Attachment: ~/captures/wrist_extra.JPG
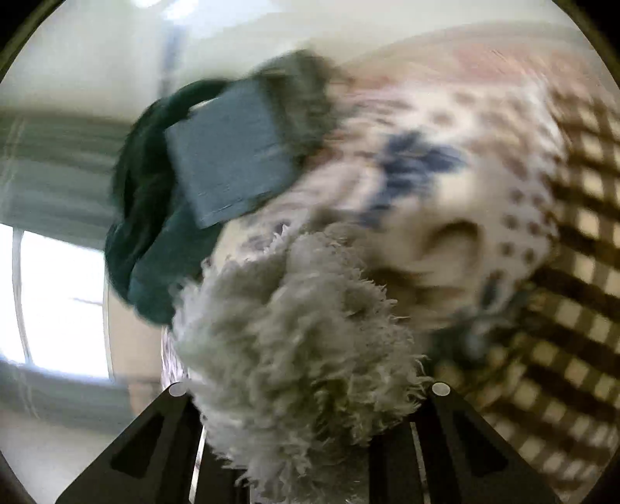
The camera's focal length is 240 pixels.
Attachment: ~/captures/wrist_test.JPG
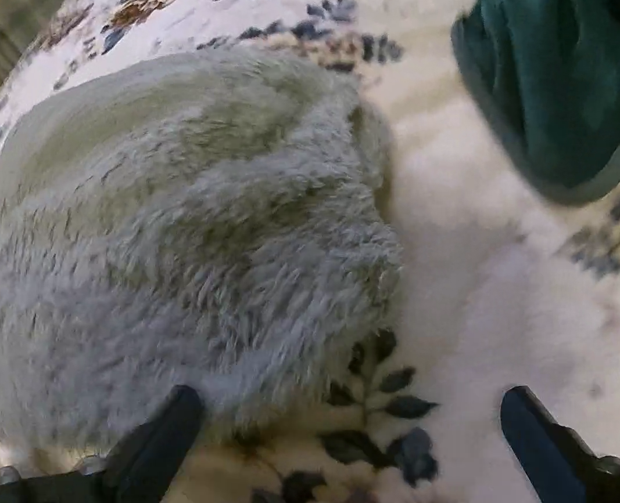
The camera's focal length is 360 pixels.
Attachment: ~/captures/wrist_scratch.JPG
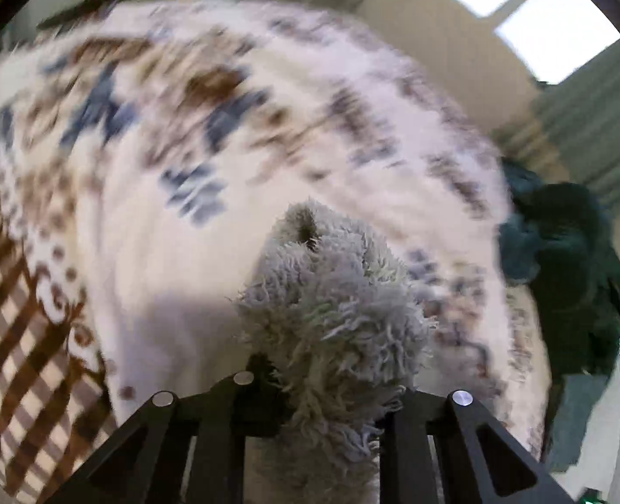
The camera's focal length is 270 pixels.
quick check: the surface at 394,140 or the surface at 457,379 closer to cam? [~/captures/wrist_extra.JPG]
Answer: the surface at 457,379
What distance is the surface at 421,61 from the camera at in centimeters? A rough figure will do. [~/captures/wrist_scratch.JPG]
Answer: around 124 cm
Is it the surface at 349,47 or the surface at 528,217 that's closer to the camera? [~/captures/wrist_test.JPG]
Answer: the surface at 528,217
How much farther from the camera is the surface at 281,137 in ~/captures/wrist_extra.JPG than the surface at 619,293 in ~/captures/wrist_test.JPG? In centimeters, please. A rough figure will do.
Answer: 19 cm
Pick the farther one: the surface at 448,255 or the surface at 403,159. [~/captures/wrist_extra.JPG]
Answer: the surface at 403,159
